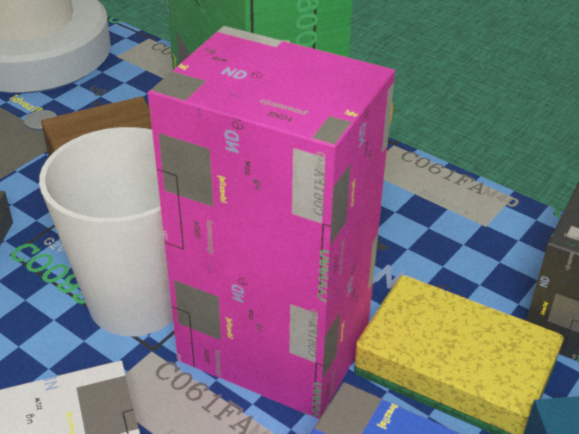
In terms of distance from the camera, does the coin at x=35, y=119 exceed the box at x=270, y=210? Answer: yes
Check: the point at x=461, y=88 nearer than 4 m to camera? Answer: yes
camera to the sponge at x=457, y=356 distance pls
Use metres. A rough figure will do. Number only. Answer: 0.46
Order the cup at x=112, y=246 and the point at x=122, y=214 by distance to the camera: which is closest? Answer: cup at x=112, y=246
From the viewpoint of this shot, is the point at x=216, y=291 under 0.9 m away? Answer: yes
